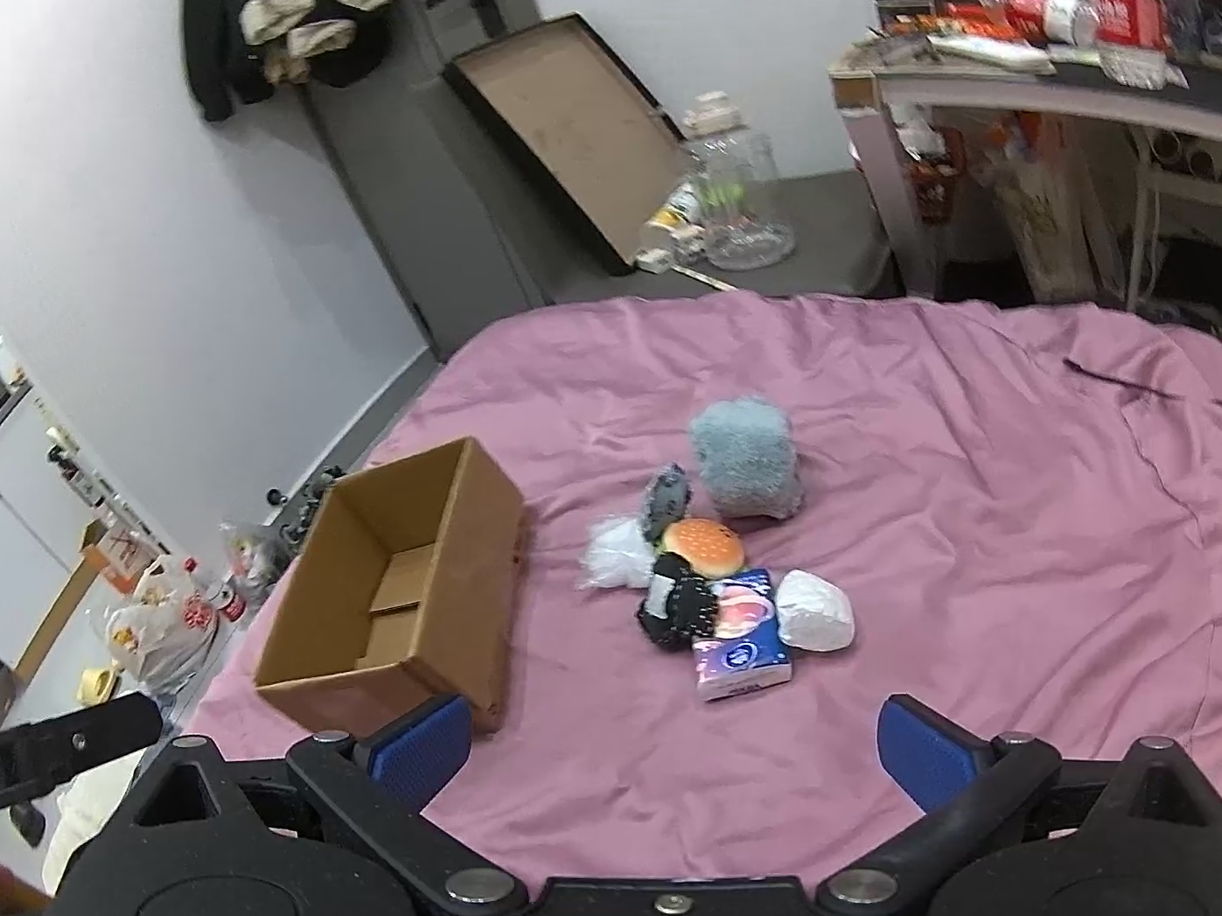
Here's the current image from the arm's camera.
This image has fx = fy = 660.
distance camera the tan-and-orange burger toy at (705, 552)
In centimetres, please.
40 cm.
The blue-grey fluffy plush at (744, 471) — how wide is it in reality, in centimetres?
7 cm.
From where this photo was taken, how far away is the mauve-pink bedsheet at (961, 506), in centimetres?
39 cm.
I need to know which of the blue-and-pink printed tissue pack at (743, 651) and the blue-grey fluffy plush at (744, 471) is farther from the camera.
The blue-grey fluffy plush.
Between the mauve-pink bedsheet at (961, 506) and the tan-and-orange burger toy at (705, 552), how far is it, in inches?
7 in.
